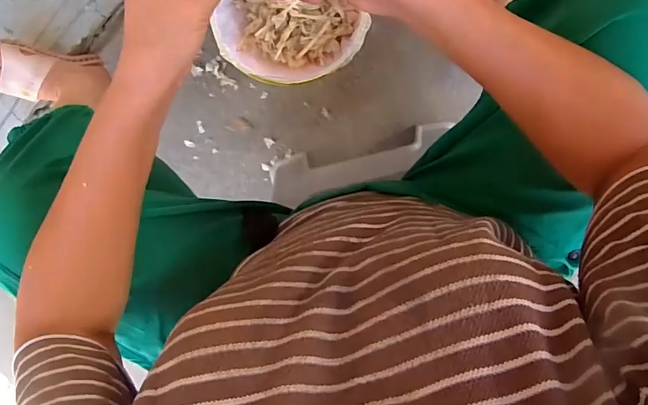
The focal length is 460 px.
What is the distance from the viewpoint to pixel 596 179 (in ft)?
0.95

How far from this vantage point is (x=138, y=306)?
0.40 metres

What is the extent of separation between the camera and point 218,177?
89.6 cm

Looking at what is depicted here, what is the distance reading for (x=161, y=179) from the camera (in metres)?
0.60

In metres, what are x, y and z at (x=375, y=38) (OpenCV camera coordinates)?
(0.096, -0.295, 0.796)

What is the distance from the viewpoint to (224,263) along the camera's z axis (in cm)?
49.2

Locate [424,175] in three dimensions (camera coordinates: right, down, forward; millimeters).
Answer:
(109, -28, 491)

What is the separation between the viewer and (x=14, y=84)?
59.3 centimetres

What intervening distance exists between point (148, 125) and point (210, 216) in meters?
0.20

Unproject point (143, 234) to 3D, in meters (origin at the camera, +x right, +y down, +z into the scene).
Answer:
(-0.173, 0.032, 0.422)

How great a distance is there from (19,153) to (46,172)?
0.116ft

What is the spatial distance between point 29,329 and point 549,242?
459mm

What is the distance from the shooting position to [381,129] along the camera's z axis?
0.86 meters

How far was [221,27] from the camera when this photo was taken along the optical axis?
575 mm

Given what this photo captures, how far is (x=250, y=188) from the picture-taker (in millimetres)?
905
